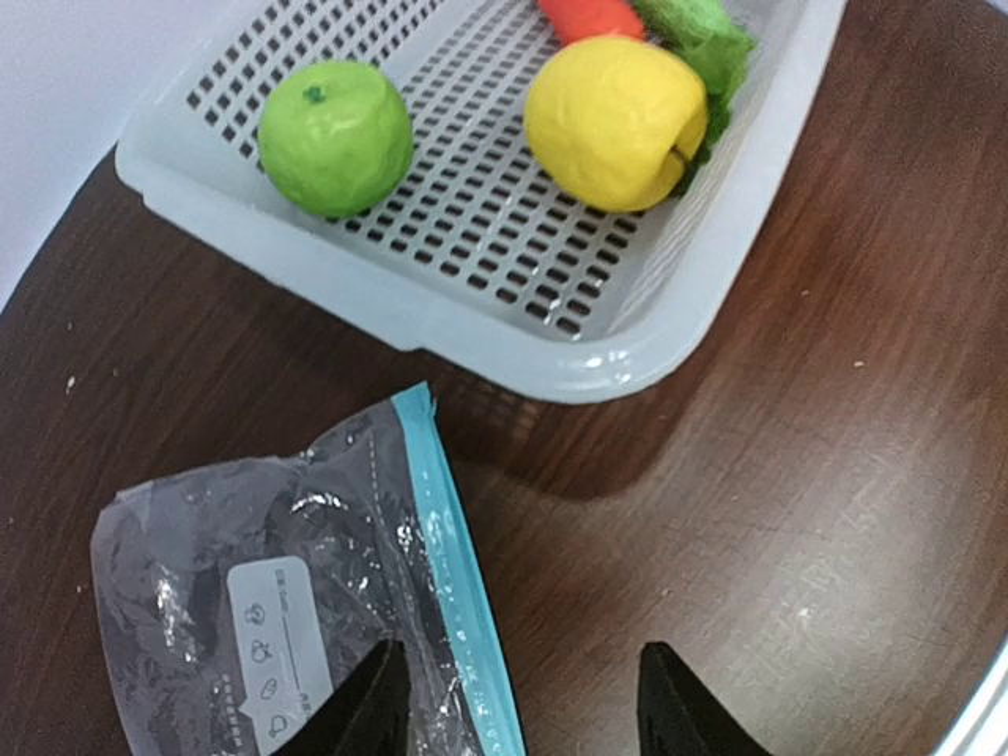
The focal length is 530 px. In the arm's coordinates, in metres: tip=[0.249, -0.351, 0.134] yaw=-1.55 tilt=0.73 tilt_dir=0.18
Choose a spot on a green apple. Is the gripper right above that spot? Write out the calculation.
Green apple: pixel (334, 129)
Going straight down, the gripper lands at: (563, 605)
Offset right in the picture ≈ -0.087 m
Offset up in the picture ≈ 0.188 m
Picture right, in the arm's axes = (cos(yaw), sin(yaw)) = (cos(-1.55), sin(-1.55)) = (0.021, -1.000)
Picture up, in the arm's axes = (-sin(yaw), cos(yaw)) = (1.000, 0.021)
Move = offset right × picture right + offset up × picture up = -0.087 × (0.021, -1.000) + 0.188 × (1.000, 0.021) = (0.186, 0.091) m
Target = tip + move = (0.249, -0.351) + (0.186, 0.091) = (0.435, -0.260) m
Distance to move = √(0.186² + 0.091²) = 0.207 m
Lined up (within 0.02 m)? 0.207 ≥ 0.02, so no
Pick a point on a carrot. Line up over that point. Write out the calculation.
Carrot: pixel (578, 19)
Going straight down, the gripper lands at: (563, 605)
Offset right in the picture ≈ 0.021 m
Offset up in the picture ≈ 0.276 m
Picture right, in the arm's axes = (cos(yaw), sin(yaw)) = (cos(-1.55), sin(-1.55)) = (0.021, -1.000)
Picture up, in the arm's axes = (-sin(yaw), cos(yaw)) = (1.000, 0.021)
Move = offset right × picture right + offset up × picture up = 0.021 × (0.021, -1.000) + 0.276 × (1.000, 0.021) = (0.276, -0.015) m
Target = tip + move = (0.249, -0.351) + (0.276, -0.015) = (0.525, -0.366) m
Distance to move = √(0.276² + (-0.015)²) = 0.276 m
Lined up before moving (within 0.02 m)? 0.276 ≥ 0.02, so no
